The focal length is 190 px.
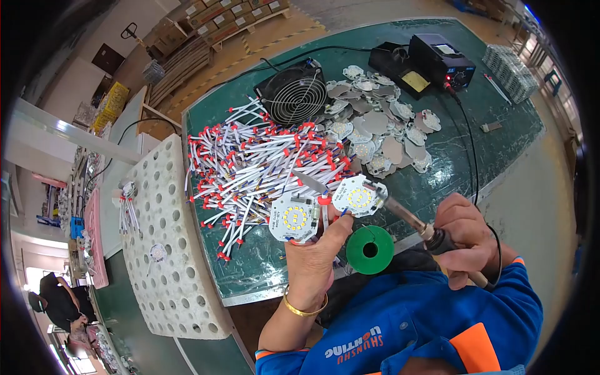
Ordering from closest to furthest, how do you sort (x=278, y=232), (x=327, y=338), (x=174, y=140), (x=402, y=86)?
(x=278, y=232) < (x=327, y=338) < (x=402, y=86) < (x=174, y=140)

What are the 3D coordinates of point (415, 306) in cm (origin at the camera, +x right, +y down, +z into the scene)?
(17.2, 16.6, 19.8)

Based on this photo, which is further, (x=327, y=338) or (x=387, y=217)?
(x=387, y=217)

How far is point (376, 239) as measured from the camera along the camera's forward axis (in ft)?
0.799

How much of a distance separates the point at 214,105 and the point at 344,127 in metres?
0.377

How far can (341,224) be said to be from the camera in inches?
7.20

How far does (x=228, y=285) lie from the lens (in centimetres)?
35.8

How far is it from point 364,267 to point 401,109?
0.304 metres

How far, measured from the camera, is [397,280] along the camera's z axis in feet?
1.062

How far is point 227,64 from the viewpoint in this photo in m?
1.627

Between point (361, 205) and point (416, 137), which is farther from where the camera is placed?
point (416, 137)

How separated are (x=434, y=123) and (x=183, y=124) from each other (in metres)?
0.679

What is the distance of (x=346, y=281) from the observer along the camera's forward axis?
0.386 m

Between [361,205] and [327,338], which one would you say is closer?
[361,205]

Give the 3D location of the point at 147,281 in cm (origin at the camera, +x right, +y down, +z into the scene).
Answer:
(-43.1, 26.3, 38.2)

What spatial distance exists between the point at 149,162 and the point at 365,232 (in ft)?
1.984

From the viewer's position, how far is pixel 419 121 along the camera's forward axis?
312 mm

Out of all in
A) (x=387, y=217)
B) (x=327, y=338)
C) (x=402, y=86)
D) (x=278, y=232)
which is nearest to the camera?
(x=278, y=232)

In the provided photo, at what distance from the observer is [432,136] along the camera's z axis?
1.008 feet

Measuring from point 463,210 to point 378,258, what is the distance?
0.137 meters

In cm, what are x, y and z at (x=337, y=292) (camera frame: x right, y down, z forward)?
(9.3, 23.0, 38.4)

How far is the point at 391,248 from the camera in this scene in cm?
23.4

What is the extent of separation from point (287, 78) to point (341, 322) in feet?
1.391
